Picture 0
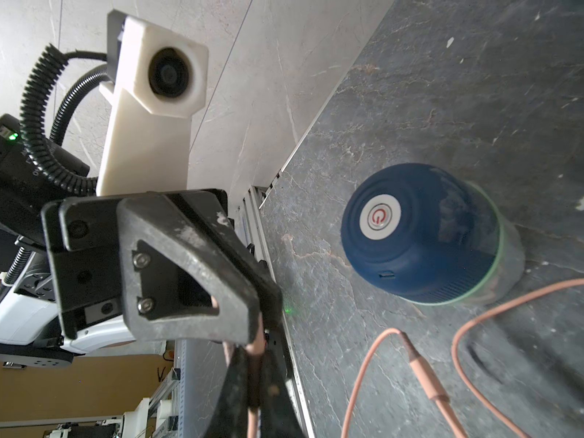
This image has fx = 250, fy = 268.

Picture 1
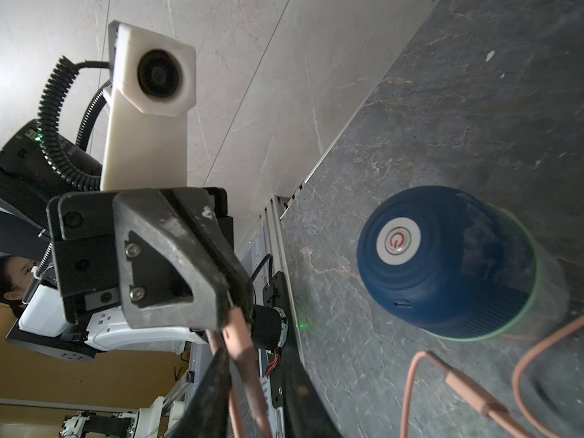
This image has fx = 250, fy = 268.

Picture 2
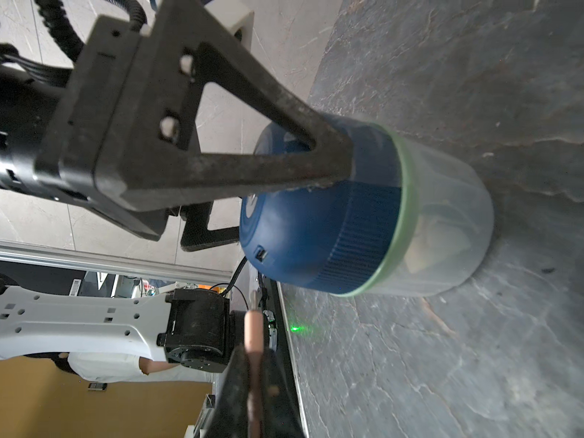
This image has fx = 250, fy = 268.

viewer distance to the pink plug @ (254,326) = 9 centimetres.
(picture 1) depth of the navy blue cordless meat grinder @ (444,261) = 14 centimetres.
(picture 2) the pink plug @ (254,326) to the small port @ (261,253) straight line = 3 centimetres.
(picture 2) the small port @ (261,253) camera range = 11 centimetres.
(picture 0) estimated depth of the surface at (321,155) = 42 centimetres.
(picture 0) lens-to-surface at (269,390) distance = 7 centimetres.
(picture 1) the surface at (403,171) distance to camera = 33 centimetres.
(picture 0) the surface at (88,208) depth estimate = 9 centimetres.
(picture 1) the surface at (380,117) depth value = 40 centimetres.
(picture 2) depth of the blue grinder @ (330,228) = 10 centimetres.
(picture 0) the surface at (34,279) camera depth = 17 centimetres.
